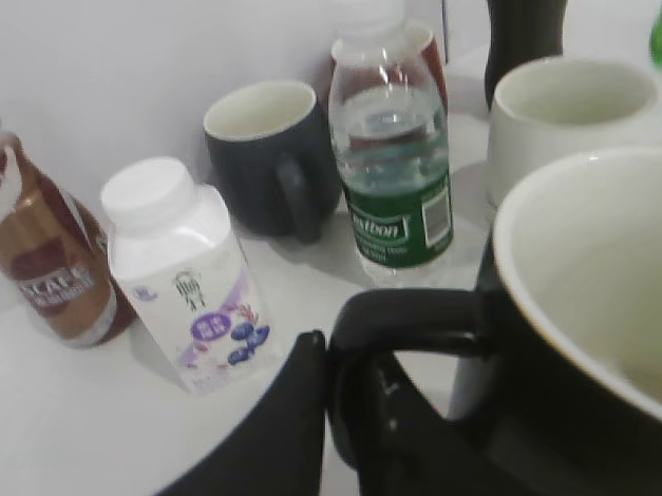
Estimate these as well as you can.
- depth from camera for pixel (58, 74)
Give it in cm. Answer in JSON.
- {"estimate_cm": 32.7}
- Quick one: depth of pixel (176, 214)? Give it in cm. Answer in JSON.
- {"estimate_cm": 23.1}
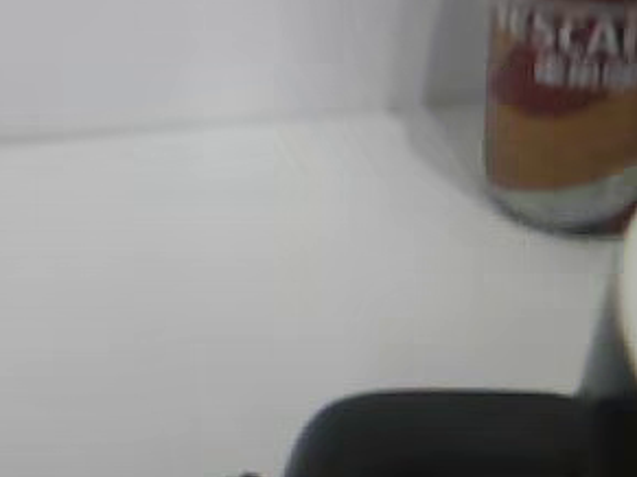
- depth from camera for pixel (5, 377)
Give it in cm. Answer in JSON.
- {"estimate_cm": 24.4}
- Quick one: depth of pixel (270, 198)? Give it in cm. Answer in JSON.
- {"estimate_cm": 31.4}
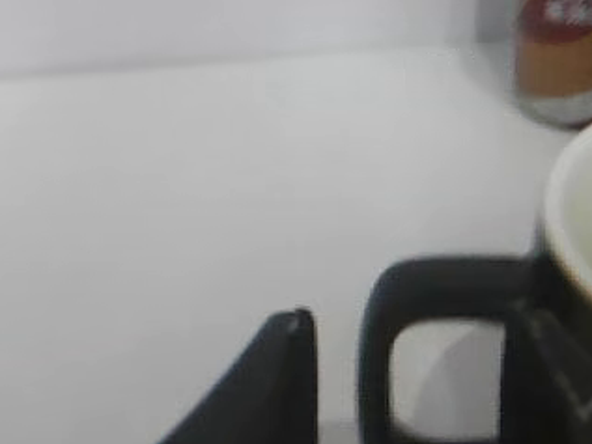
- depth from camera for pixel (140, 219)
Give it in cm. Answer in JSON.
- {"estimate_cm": 31.3}
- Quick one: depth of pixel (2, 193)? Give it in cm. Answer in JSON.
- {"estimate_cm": 33.4}
